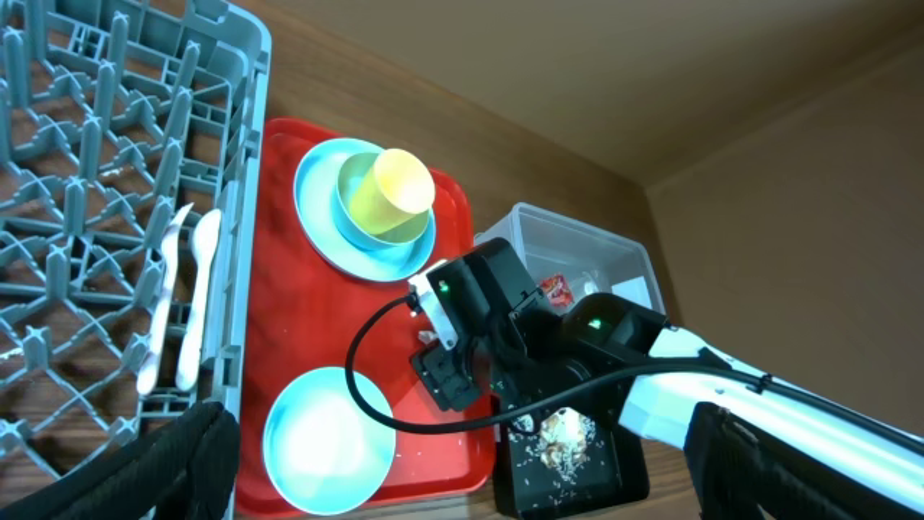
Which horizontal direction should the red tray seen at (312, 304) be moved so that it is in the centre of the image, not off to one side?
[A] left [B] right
B
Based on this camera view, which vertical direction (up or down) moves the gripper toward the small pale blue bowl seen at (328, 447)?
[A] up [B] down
B
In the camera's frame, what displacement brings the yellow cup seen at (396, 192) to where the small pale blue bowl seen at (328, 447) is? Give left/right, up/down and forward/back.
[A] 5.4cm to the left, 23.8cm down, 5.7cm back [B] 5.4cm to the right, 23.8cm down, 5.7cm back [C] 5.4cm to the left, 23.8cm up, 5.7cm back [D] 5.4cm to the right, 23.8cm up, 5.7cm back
A
